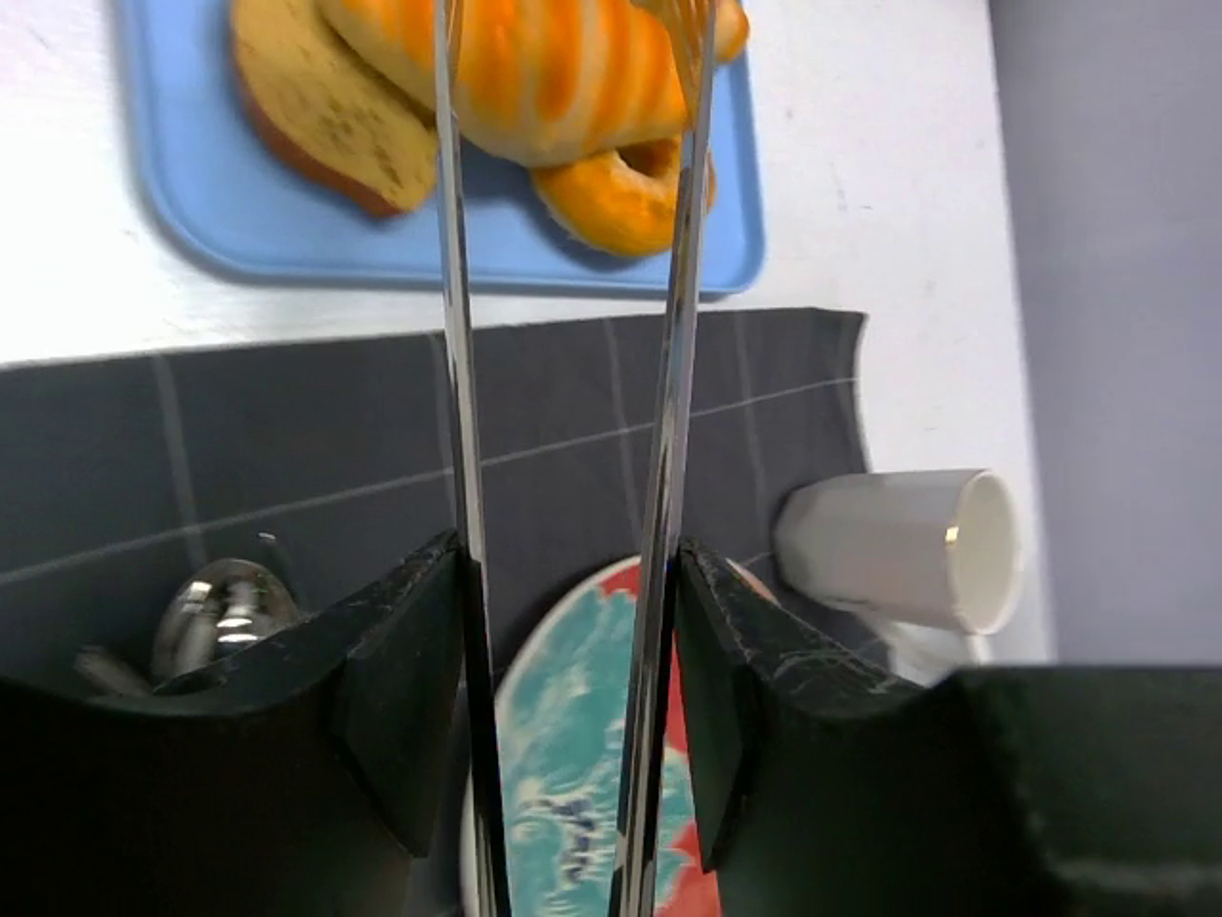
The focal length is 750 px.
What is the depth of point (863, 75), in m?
0.515
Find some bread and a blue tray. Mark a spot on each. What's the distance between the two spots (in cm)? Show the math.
Bread: at (325, 113), depth ~ 25.2 cm
Blue tray: at (243, 211), depth ~ 25.6 cm
Gap in the image plane ~ 4.3 cm
Depth gap = 25.6 - 25.2 = 0.4 cm
Distance = sqrt(gap in the image plane**2 + depth gap**2) = sqrt(4.3**2 + 0.4**2) = 4.3 cm
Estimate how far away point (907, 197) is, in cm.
54.8
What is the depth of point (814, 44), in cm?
48.0
